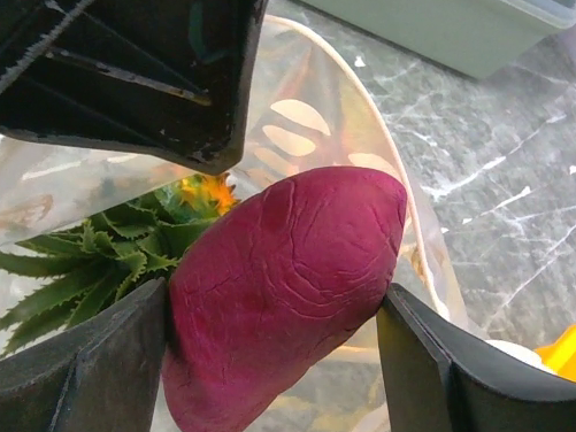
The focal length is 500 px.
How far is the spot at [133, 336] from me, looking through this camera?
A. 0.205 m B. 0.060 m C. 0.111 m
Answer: C
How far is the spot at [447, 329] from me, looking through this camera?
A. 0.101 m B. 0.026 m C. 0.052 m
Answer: A
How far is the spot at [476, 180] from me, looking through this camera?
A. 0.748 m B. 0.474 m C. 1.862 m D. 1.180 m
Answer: B
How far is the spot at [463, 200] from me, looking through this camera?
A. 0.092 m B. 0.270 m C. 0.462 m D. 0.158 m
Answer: C
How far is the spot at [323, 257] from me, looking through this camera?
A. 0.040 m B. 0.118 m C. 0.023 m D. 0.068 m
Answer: B
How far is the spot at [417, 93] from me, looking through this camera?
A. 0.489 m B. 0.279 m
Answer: A
